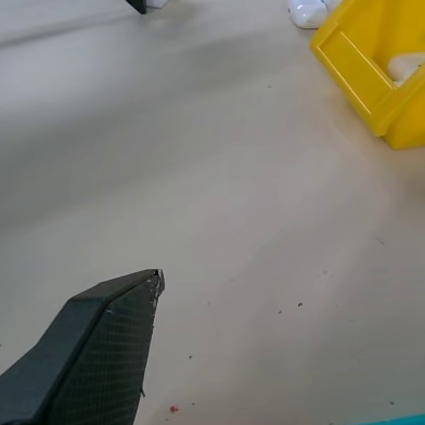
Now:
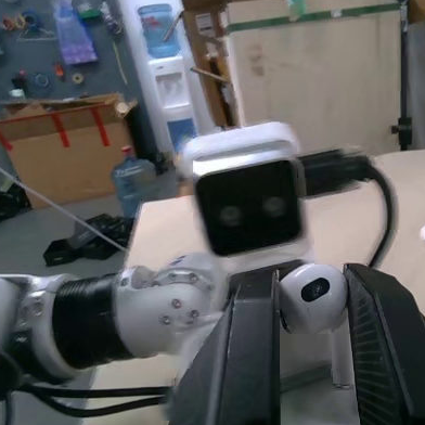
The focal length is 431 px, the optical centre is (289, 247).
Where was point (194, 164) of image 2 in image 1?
out of view
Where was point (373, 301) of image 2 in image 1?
on the gripper
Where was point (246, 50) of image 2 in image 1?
out of view
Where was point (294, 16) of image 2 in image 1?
out of view
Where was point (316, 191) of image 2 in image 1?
out of view
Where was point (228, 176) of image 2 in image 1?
out of view
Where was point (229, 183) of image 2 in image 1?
out of view
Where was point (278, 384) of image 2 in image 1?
on the gripper
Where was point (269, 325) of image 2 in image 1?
on the gripper
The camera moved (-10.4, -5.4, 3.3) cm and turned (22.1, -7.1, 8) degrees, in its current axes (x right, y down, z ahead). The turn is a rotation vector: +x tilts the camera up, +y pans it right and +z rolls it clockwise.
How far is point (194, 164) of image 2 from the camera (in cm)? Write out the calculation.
In image 1: out of view, so can't triangulate
Depth ≈ 15.9 cm
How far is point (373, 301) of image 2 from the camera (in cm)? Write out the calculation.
In image 1: it moves with the camera, so can't triangulate
Depth ≈ 7.7 cm
